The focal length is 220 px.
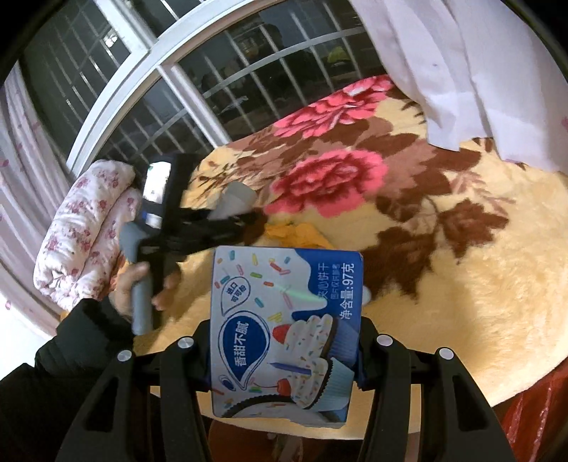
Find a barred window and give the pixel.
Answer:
(213, 82)

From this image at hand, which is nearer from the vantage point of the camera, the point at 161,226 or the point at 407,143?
the point at 161,226

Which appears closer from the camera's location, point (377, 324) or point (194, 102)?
point (377, 324)

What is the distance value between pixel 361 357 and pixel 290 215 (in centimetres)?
27.5

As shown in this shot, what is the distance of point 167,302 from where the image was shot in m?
0.232

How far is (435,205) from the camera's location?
0.218 metres

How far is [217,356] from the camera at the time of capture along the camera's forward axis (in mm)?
70

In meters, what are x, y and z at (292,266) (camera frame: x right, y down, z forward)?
(0.002, 0.007, 0.072)

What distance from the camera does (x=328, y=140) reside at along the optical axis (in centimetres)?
42.0

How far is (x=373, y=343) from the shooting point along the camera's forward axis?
0.250 ft

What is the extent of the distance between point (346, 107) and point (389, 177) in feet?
1.036

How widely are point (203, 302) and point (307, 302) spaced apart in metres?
0.254

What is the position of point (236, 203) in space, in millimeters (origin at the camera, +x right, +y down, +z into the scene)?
(-66, -56, 281)

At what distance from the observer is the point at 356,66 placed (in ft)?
1.660

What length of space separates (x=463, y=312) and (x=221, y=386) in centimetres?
16.9

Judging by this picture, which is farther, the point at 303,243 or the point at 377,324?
the point at 303,243

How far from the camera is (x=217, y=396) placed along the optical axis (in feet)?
0.223

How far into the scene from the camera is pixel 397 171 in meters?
0.282
